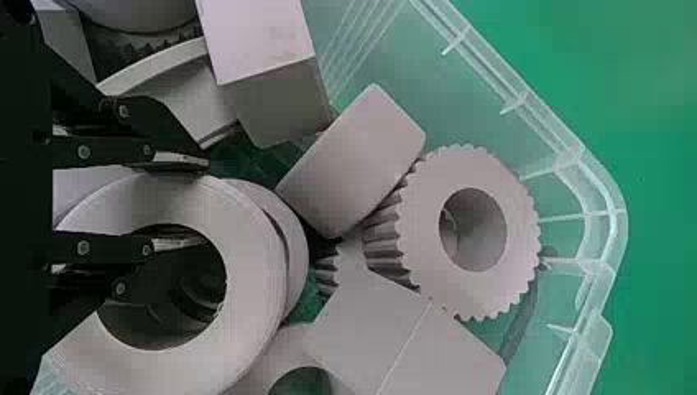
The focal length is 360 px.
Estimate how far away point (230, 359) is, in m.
0.146
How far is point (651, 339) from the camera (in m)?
0.393
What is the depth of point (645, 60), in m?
0.476
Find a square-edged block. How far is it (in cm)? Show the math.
Location: (359, 333)
Edges: (335, 374), (390, 282)
Size in the image = √((390 - 335)² + (374 - 282)²) = 107 px
Physical size ≈ 4.7 cm
Depth = focal length · physical size / size in the image = 360 · 4.7 / 107 = 15.8 cm
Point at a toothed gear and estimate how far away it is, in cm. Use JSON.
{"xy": [410, 247], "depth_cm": 19.5}
